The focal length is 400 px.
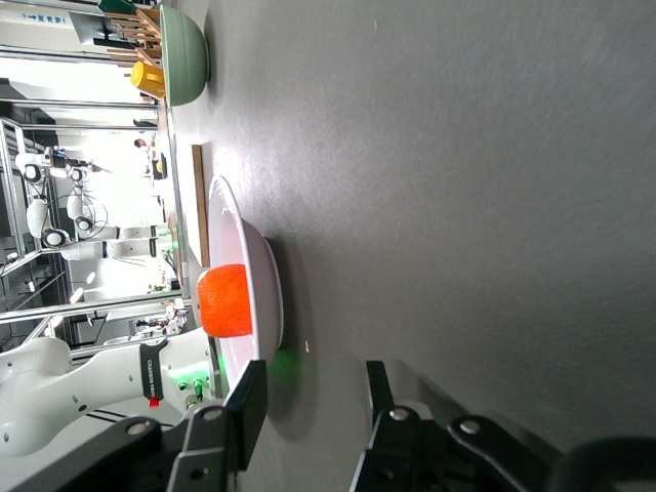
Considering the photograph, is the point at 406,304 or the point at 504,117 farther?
the point at 406,304

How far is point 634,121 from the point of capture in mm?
77

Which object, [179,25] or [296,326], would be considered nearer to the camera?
[296,326]

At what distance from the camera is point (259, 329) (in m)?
0.259

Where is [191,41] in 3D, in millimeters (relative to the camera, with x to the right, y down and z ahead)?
(-185, -273, 521)

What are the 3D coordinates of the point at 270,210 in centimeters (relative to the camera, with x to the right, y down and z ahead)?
(-4.9, -3.0, 32.2)

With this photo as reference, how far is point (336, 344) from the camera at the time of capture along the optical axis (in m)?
0.222

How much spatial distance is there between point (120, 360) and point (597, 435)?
875 millimetres

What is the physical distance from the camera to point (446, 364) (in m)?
0.135

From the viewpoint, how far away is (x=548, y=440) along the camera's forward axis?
0.330 ft

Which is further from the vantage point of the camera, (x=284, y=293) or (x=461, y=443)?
(x=284, y=293)

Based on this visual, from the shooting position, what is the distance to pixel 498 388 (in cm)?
11.4

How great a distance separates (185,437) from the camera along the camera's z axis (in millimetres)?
108

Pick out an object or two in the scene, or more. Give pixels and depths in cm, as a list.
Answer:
- orange (226, 301): 32.1 cm

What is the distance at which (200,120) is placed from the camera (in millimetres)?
690

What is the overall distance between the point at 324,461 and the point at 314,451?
20mm

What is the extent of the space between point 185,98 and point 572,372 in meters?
0.588

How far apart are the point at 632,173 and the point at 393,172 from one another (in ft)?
0.284
